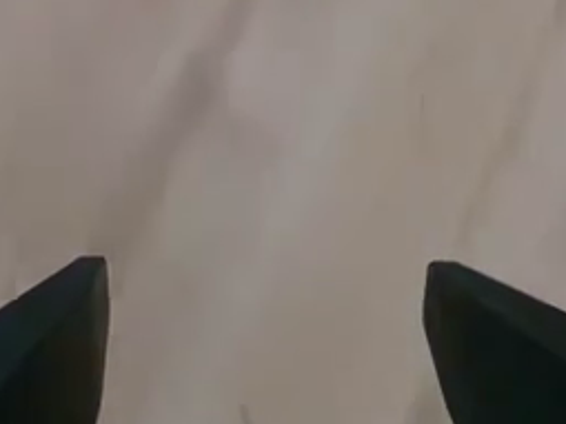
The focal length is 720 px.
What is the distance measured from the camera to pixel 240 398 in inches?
7.25

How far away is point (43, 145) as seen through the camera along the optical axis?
0.584ft

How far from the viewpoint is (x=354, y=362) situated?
193 mm

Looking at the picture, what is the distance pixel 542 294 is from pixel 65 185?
0.133 meters

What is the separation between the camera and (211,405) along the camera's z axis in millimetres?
182

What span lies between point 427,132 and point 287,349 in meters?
0.072

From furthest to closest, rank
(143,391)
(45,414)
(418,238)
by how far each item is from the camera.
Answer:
(418,238), (143,391), (45,414)

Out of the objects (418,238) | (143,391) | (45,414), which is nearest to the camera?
(45,414)

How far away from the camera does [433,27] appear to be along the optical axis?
21.0 centimetres

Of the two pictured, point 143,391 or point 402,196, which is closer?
point 143,391

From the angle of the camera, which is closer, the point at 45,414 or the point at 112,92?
the point at 45,414

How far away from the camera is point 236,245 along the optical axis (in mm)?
188

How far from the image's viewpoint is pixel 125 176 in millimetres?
183

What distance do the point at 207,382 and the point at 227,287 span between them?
0.024 meters

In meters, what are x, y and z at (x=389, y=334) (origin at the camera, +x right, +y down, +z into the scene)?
(0.027, 0.032, 0.196)

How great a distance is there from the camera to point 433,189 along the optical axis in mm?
204

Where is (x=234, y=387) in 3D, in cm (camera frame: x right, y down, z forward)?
(-1.3, 4.4, 18.4)

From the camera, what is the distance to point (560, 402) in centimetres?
7.7

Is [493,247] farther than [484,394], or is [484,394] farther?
[493,247]

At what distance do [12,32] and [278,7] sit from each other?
2.85 inches

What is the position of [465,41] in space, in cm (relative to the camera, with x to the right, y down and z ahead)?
(5.2, -4.9, 21.2)

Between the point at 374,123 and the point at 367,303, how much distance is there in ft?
0.160

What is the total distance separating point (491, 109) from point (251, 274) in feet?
0.276
